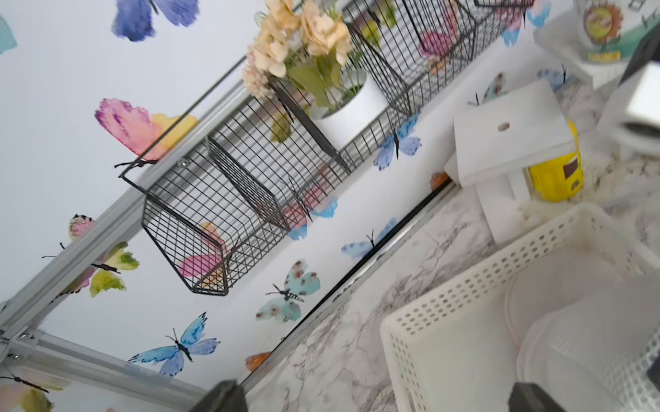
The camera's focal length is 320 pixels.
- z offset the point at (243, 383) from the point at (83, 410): 150 mm.
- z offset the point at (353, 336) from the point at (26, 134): 145 mm.
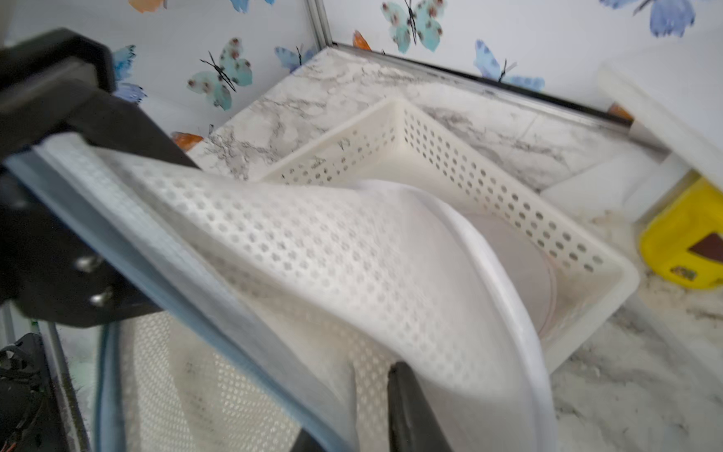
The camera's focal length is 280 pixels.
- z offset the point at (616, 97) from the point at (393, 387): 154 mm.
